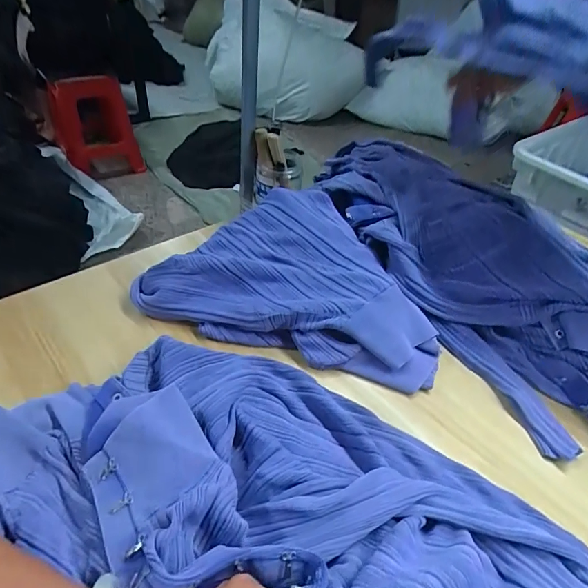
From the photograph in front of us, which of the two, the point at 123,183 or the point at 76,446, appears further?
the point at 123,183

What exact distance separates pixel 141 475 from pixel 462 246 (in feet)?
1.576

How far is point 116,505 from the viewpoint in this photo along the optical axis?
32.2 centimetres

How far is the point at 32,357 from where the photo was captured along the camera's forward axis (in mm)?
478

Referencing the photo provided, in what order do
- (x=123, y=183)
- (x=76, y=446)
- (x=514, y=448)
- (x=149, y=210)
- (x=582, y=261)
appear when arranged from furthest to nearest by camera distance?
(x=123, y=183) > (x=149, y=210) > (x=582, y=261) > (x=514, y=448) > (x=76, y=446)

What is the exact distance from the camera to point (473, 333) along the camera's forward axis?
536 millimetres

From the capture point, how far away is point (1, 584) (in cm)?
24.9

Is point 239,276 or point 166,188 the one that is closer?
point 239,276

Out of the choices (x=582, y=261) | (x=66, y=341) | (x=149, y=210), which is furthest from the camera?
(x=149, y=210)

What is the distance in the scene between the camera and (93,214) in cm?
188.1

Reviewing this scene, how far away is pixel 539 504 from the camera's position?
0.395 m

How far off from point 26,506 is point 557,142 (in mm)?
1883

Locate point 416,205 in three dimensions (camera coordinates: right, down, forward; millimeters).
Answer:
(185, -134, 618)

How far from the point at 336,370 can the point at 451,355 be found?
0.148 meters

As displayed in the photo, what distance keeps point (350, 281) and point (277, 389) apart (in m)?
0.159

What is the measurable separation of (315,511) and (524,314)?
14.17 inches

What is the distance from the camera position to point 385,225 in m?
0.582

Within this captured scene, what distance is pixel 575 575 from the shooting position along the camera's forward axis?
12.87 inches

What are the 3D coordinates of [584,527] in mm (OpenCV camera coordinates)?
(272, 219, 384)

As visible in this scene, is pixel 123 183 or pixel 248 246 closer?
pixel 248 246

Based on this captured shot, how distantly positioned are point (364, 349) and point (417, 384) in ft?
0.236

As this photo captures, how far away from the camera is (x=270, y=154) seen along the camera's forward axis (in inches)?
26.67

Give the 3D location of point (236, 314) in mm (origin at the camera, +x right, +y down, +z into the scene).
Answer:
(-70, 25, 496)
